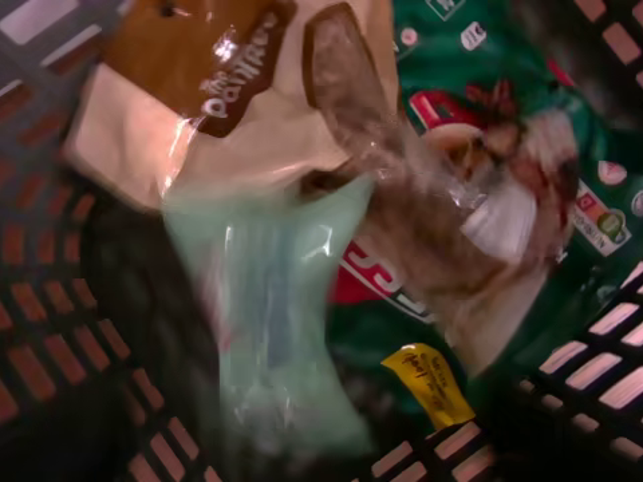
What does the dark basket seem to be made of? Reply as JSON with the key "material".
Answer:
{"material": "plastic"}
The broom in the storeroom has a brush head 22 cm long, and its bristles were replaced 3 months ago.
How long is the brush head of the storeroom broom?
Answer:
The broom's brush head is 22 cm long.
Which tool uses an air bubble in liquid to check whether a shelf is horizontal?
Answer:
A spirit level
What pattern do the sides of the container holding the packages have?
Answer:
They have a grid of roughly rectangular openings.
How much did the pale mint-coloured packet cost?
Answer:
The photo doesn't show what that packet cost, so I can't tell.
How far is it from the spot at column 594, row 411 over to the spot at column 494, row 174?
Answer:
Approx. 108 millimetres
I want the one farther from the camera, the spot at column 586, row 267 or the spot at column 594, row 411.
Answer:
The spot at column 586, row 267
